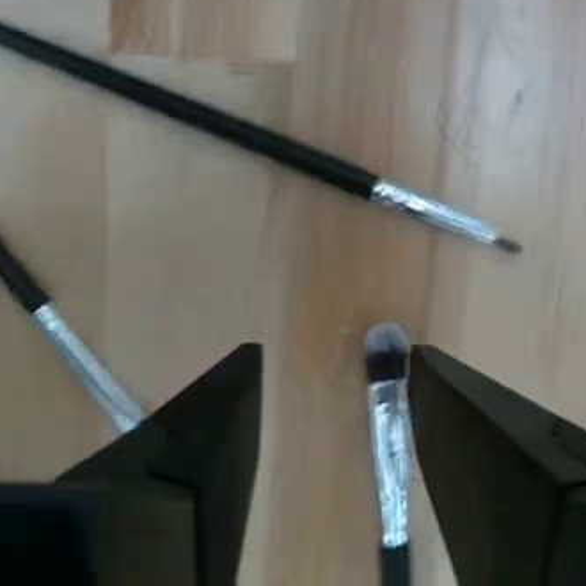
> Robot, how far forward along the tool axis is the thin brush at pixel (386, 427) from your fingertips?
about 2.3 cm
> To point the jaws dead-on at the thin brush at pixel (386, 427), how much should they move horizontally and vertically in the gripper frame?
right 1.5 cm; down 3.0 cm
